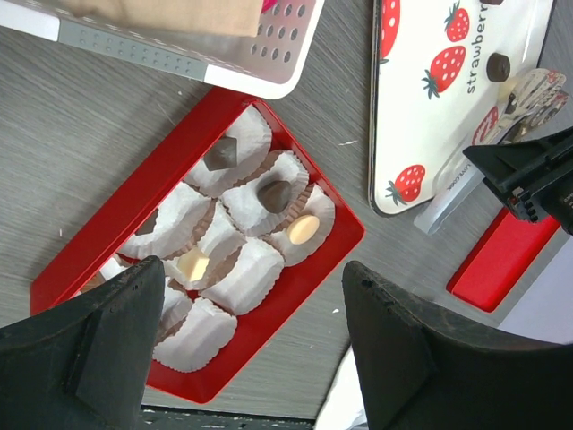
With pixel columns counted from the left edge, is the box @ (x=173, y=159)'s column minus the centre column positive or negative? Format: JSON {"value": "negative"}
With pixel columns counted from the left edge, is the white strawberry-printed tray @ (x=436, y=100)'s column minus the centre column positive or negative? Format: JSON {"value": "positive"}
